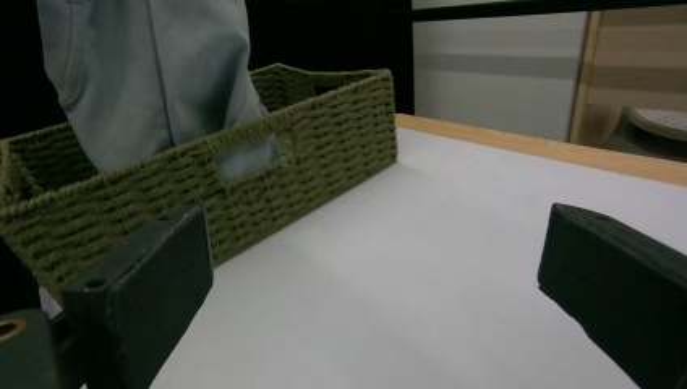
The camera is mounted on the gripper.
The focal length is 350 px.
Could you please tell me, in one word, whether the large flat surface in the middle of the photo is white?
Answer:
Yes
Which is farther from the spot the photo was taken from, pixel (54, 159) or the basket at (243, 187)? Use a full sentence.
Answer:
Out of pixel (54, 159) and the basket at (243, 187), the one further from the camera is pixel (54, 159).
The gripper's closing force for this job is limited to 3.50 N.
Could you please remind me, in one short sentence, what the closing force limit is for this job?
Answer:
The closing force limit is 3.50 N.
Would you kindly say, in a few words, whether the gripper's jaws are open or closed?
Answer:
Wide open
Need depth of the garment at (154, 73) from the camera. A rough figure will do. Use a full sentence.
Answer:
Measured from the camera, the garment at (154, 73) is 30 cm away.
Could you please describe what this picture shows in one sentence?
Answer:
A green woven basket with a grey-blue cloth item draped in it sits on a white surface with a wooden edge, with two dark gripper jaws in the foreground.
